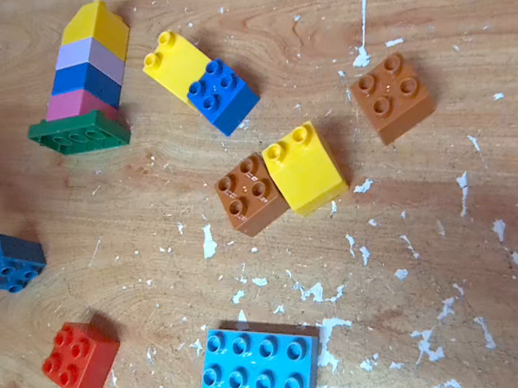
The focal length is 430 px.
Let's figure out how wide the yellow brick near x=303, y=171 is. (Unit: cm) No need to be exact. It measures about 3 cm.
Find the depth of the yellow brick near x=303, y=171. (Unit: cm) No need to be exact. About 23 cm from the camera.
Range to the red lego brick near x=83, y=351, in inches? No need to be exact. Somewhere near 10 in.
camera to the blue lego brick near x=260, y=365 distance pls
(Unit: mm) The blue lego brick near x=260, y=365 sits about 229 mm away.
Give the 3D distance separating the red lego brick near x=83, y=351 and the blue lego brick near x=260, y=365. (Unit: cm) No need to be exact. It's about 11 cm.
